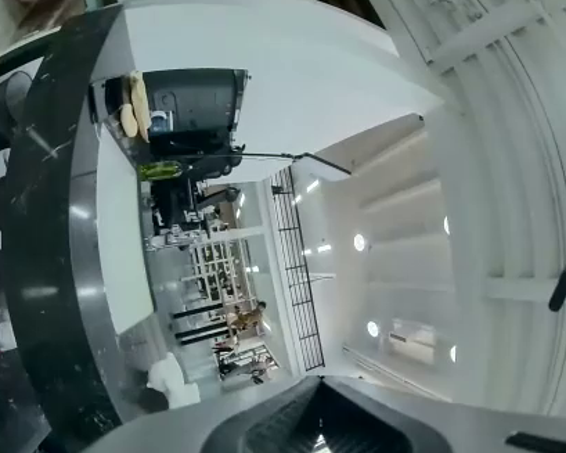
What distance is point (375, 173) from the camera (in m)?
6.587

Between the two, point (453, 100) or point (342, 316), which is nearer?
point (453, 100)

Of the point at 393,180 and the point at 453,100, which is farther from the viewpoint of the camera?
the point at 393,180

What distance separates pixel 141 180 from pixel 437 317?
249.31 inches

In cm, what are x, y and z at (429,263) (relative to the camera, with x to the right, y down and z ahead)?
(391.4, 87.4, 470.0)

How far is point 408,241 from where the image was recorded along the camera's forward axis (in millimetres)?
5363

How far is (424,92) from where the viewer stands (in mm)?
1242

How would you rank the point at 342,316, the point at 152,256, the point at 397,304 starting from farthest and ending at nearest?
the point at 342,316 > the point at 397,304 > the point at 152,256

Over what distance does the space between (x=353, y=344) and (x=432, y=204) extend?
5413 millimetres

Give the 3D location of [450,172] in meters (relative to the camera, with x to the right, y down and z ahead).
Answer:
(1.274, -0.487, 1.343)

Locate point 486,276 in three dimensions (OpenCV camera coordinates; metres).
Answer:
(1.555, 0.311, 1.126)

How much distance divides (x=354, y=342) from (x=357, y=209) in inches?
191.36

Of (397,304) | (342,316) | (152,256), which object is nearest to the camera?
(152,256)

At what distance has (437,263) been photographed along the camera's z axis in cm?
446.5

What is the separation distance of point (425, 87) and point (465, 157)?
0.618 meters

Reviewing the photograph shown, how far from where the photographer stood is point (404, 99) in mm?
1345

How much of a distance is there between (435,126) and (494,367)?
210.5 centimetres

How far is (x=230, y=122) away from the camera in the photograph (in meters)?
1.668

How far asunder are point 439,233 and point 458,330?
4171mm

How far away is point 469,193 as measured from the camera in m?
1.244

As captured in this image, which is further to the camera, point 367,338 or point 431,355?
point 367,338

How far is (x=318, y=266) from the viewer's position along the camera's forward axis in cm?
685.6

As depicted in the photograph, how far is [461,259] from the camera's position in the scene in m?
1.258
